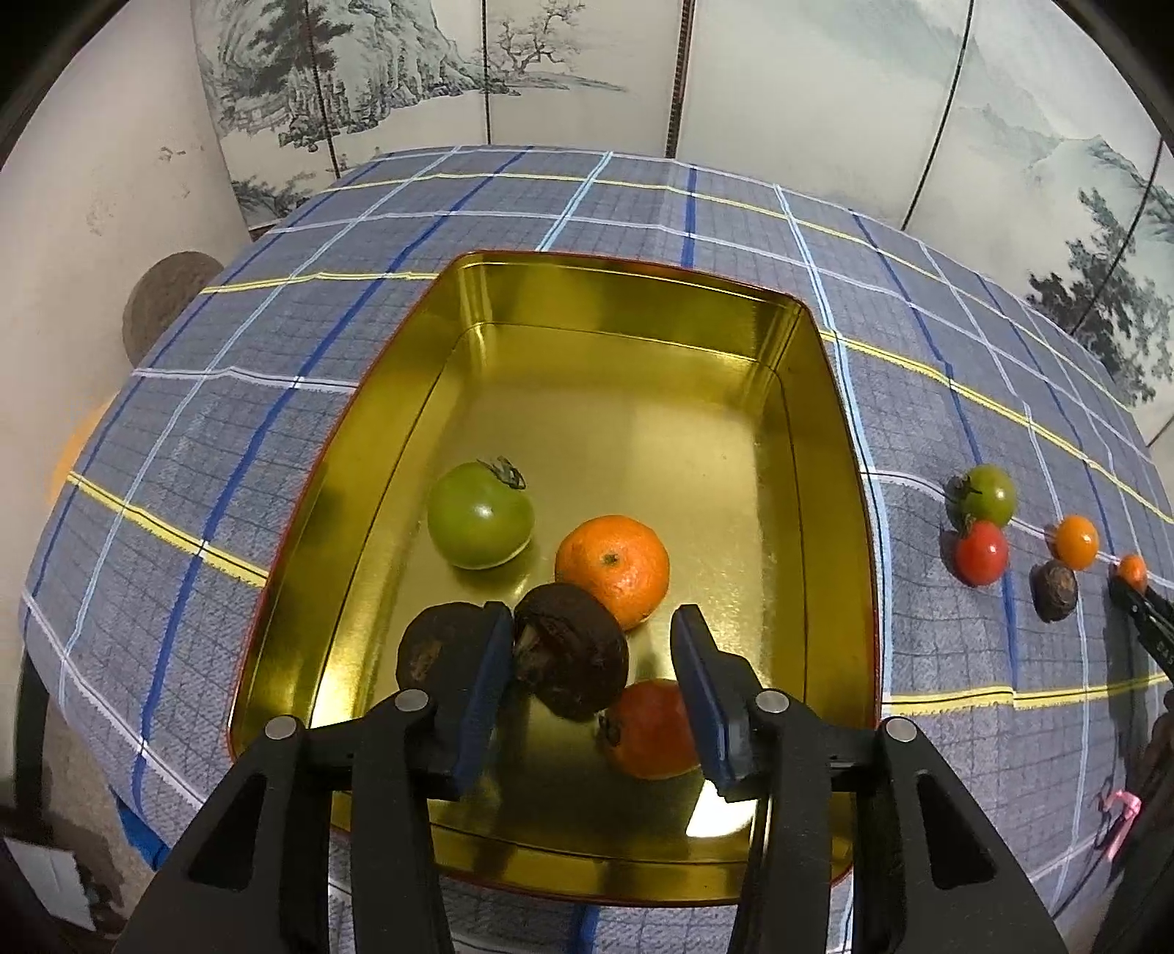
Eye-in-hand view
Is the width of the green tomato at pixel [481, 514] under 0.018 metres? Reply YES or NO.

NO

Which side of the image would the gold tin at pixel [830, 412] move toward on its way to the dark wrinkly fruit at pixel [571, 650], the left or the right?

left

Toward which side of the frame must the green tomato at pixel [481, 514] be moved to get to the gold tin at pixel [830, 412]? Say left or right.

right

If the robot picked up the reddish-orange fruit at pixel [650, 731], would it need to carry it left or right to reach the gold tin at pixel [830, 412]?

right

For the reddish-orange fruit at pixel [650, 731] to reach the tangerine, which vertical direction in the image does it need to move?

up

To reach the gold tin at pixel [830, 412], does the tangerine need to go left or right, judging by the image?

right

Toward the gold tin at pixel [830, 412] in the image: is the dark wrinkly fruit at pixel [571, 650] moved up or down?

up

